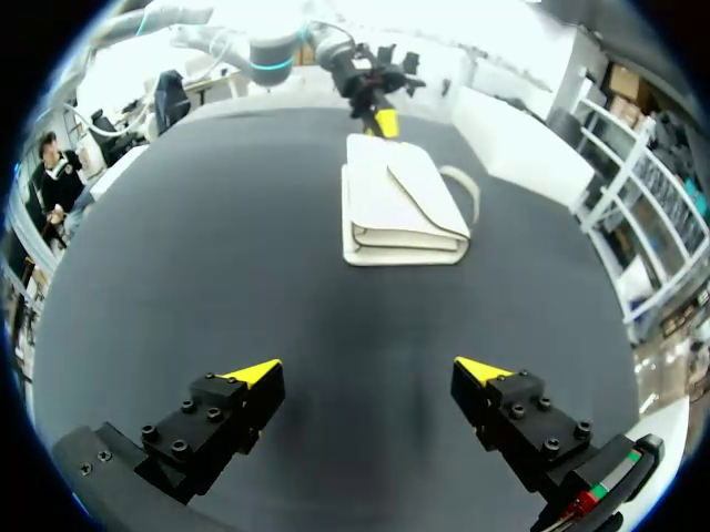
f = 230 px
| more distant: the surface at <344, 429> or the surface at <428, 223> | the surface at <428, 223> |
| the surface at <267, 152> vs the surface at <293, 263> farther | the surface at <267, 152> |
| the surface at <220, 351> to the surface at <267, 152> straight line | 14 inches |
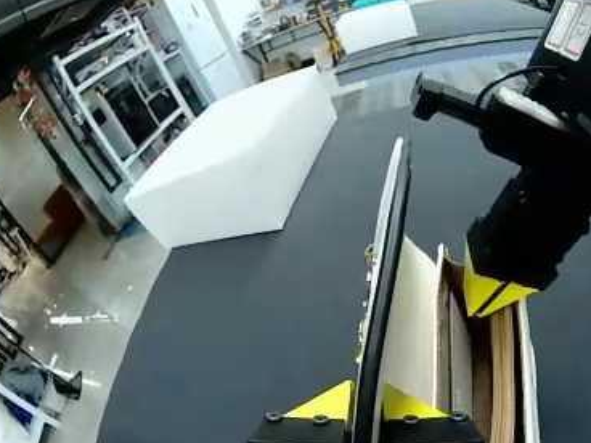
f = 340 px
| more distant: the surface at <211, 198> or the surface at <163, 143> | the surface at <163, 143> |
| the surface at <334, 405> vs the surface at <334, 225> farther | the surface at <334, 225> |
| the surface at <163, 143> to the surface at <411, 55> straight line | 133 inches |
